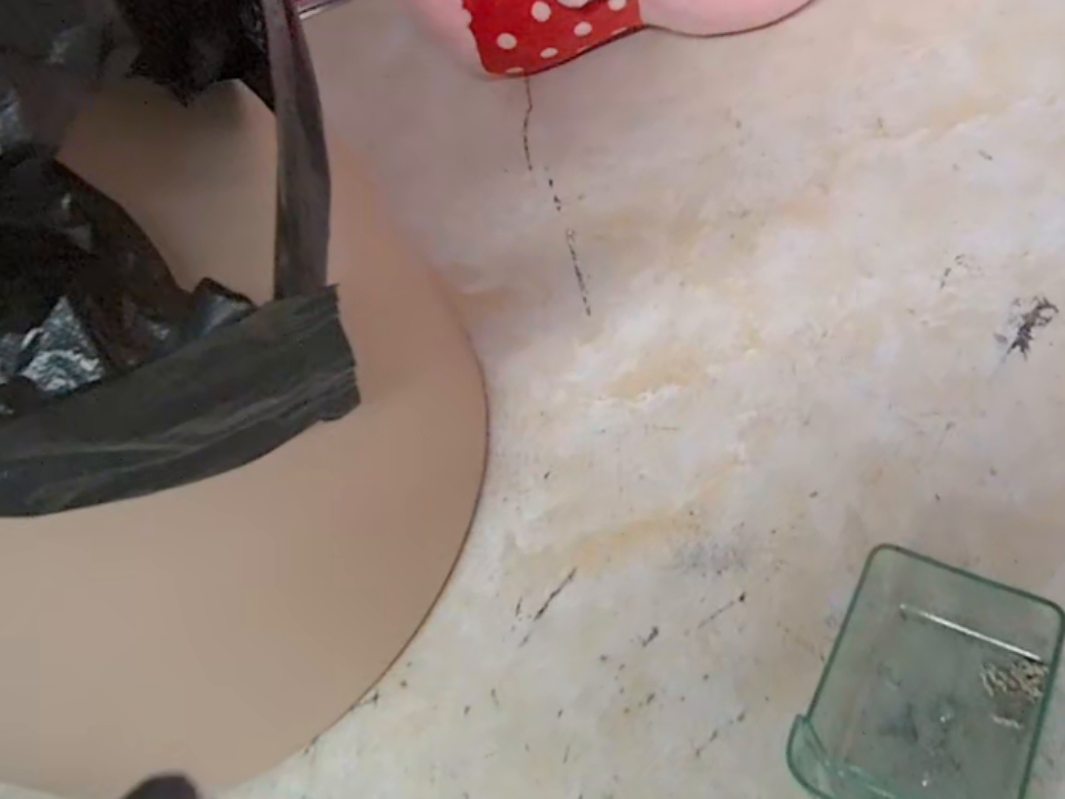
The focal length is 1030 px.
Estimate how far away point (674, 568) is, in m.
0.321
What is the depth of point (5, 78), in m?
0.158
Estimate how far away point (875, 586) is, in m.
0.293
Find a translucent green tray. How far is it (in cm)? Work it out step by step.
Location: (918, 730)
Edges: (824, 670), (1036, 746)
Apparent size = √((1036 - 824)² + (746 - 670)²) = 225 px
Physical size ≈ 5.7 cm
Distance = focal length × physical size / apparent size = 1030 × 5.7 / 225 = 26.1 cm
